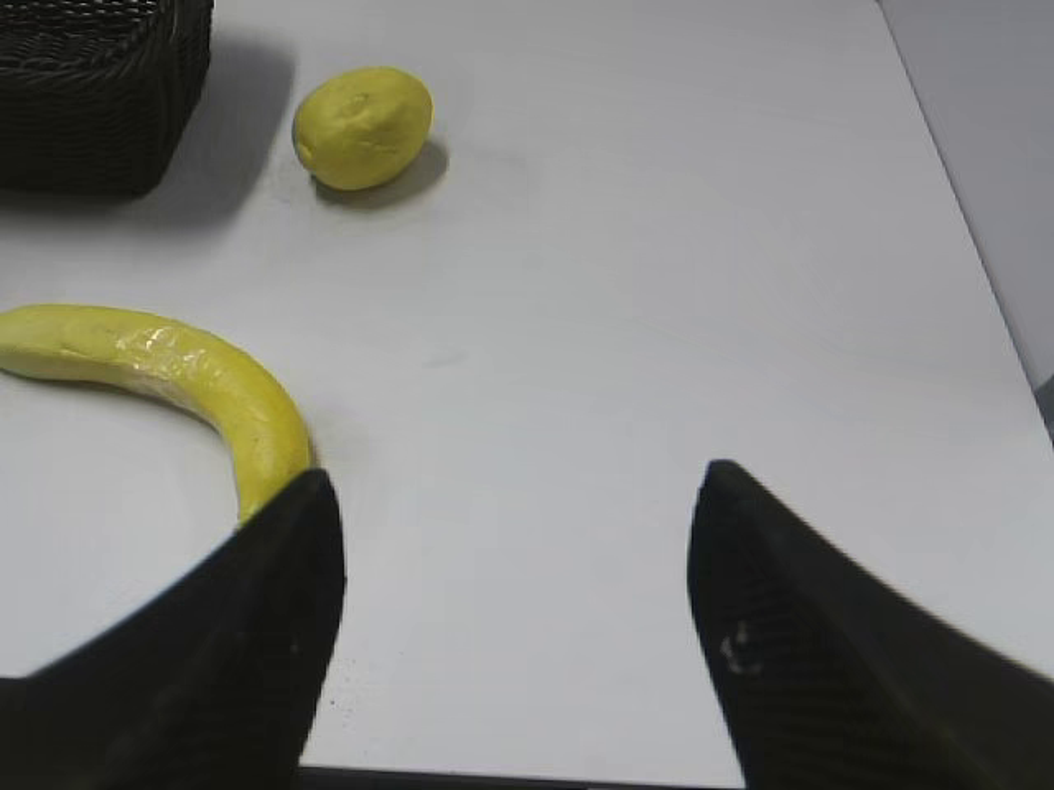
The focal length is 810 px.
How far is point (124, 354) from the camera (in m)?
0.380
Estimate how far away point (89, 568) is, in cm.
35.4
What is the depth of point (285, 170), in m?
0.522
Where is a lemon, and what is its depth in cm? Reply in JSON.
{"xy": [361, 125], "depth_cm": 46.9}
